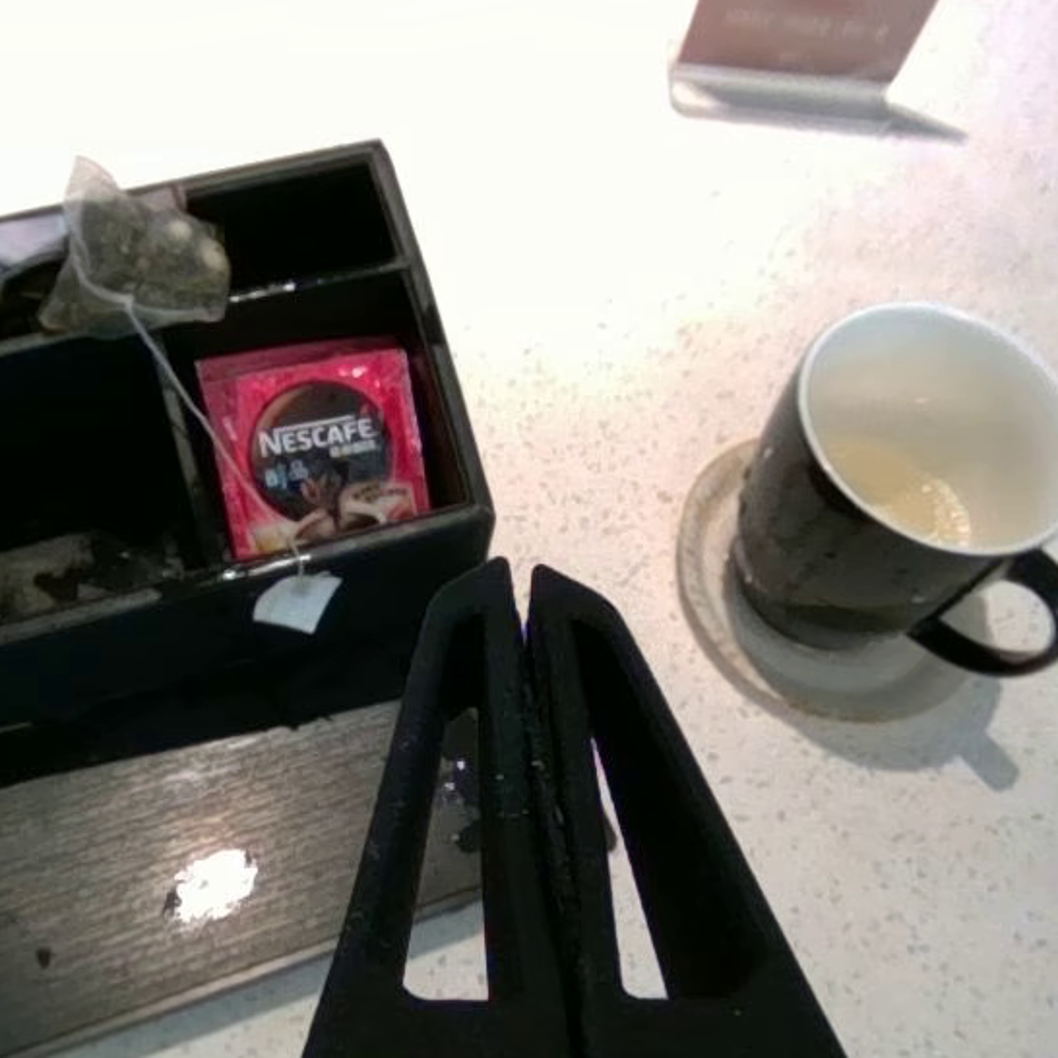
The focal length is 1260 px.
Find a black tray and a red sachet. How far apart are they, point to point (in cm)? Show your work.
Black tray: at (101, 931), depth ≈ 37.8 cm
Red sachet: at (314, 448), depth ≈ 38.0 cm
Offset in the image plane ≈ 15.9 cm
Depth offset = 38.0 - 37.8 = 0.2 cm
Total distance = sqrt(offset in the image plane^2 + depth offset^2) = sqrt(15.9^2 + 0.2^2) = 15.9 cm
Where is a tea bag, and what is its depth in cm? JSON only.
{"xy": [140, 262], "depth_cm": 34.2}
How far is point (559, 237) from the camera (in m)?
0.499
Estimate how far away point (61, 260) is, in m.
0.359
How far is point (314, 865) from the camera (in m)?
0.392
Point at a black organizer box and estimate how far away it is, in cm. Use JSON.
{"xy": [179, 599], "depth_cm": 34.8}
